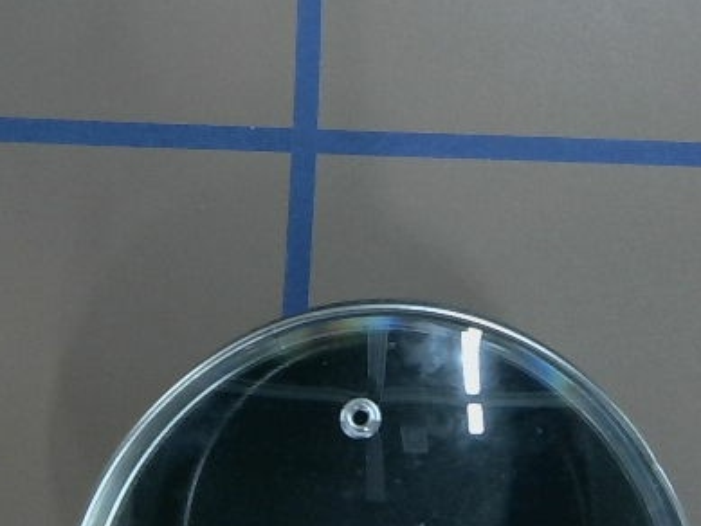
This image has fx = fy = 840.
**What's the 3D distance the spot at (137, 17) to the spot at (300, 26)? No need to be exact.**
7 centimetres.

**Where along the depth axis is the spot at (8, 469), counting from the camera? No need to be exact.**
33 centimetres.

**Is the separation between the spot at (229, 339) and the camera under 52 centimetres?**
Yes.

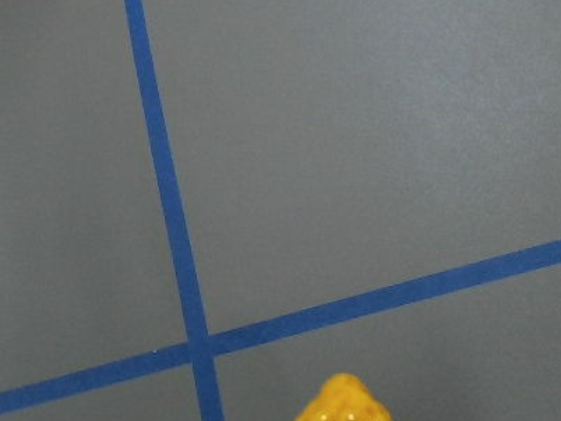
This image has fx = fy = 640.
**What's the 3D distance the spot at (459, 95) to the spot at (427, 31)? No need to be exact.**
4 centimetres.

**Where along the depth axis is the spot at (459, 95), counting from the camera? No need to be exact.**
32 centimetres.

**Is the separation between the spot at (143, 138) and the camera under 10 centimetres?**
No.

